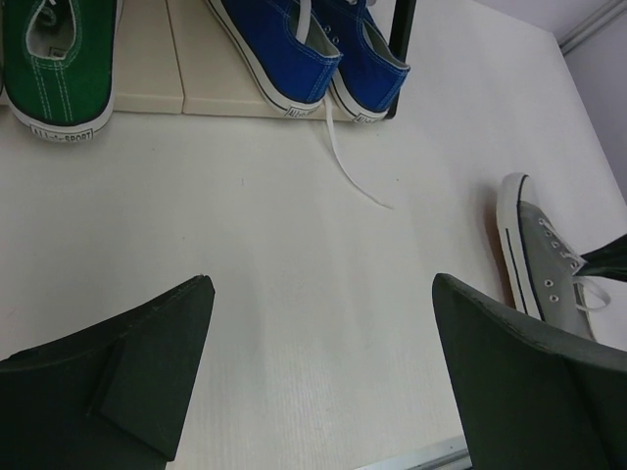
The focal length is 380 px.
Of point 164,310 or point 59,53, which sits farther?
point 59,53

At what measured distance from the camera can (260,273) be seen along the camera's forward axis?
0.355m

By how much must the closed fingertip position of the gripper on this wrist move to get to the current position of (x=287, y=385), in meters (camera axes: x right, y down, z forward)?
(-0.028, 0.111, 0.183)

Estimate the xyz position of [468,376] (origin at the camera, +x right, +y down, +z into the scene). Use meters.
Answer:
(0.045, 0.042, 0.113)

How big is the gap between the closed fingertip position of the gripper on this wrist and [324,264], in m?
0.240

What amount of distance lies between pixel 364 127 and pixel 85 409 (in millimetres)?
453

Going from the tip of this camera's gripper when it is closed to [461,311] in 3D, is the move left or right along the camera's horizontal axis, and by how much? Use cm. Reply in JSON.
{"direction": "right", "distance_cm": 4.3}

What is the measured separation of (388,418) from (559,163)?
1.827ft

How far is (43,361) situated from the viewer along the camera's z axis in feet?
0.222

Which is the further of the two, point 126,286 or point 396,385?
point 396,385

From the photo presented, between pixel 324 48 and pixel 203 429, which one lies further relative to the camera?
pixel 324 48

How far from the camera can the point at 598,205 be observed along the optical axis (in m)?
0.674

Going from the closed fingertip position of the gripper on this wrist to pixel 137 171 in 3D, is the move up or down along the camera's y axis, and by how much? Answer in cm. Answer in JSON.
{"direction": "up", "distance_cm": 7.6}

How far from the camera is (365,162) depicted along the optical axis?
1.513ft

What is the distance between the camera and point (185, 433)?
28.7 cm

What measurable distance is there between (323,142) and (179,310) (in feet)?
1.164

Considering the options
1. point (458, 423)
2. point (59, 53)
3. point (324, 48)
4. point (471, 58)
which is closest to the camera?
point (59, 53)

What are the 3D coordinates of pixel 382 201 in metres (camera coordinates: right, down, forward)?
(0.075, -0.041, 0.451)

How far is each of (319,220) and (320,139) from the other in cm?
10.3

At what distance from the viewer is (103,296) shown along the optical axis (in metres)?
0.293

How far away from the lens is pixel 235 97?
37.7cm

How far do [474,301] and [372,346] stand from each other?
28.6 cm

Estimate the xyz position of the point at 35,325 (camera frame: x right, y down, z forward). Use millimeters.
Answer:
(-201, 64, 269)

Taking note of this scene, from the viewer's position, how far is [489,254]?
50.3 centimetres

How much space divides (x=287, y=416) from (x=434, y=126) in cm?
42.5

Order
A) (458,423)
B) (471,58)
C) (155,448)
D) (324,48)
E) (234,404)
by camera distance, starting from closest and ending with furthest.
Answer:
1. (155,448)
2. (234,404)
3. (324,48)
4. (458,423)
5. (471,58)

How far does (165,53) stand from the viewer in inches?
14.19
